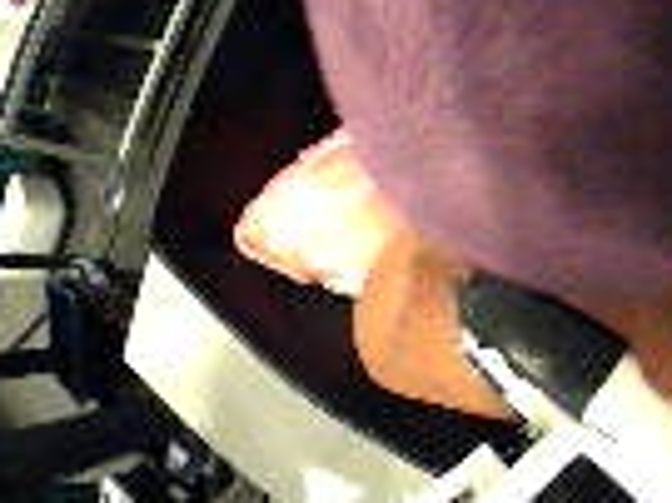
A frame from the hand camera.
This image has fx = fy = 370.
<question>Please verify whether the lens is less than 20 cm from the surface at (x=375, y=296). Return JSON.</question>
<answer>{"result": true}</answer>
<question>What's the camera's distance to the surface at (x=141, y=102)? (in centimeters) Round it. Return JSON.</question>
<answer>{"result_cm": 121}</answer>
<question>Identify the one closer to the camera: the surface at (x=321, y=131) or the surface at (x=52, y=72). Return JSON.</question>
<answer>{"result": "surface at (x=321, y=131)"}</answer>
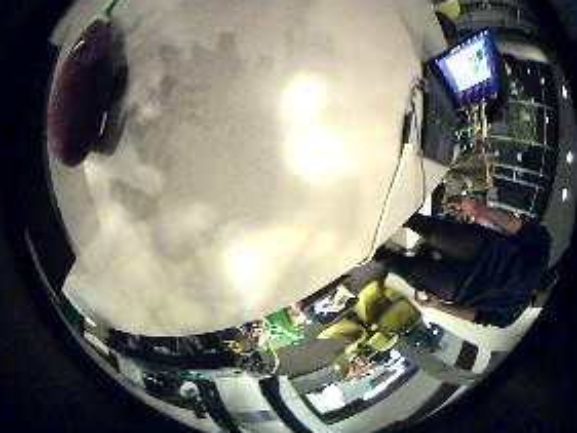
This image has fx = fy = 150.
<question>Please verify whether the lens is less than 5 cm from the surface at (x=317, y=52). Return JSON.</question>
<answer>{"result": false}</answer>
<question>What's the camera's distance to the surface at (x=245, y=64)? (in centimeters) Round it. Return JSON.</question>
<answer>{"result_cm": 10}</answer>
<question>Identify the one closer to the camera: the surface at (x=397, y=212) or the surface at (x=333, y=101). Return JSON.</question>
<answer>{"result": "surface at (x=333, y=101)"}</answer>
